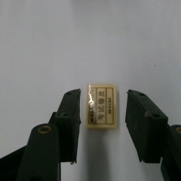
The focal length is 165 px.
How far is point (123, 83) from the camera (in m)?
0.139
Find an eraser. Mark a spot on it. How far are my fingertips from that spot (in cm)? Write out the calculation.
Where the fingertips would meet: pixel (100, 99), depth ≈ 11.2 cm
Eraser: pixel (101, 105), depth ≈ 12.1 cm
Ahead = object depth - fingertip depth = 12.1 - 11.2 = 0.9 cm
Right of the fingertips ≈ 0.2 cm
Down from the fingertips ≈ 0.5 cm
Distance = √(ahead² + right² + down²) = √(0.9² + 0.2² + 0.5²) = 1.0 cm
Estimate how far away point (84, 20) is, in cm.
16.3
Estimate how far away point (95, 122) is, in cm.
11.7
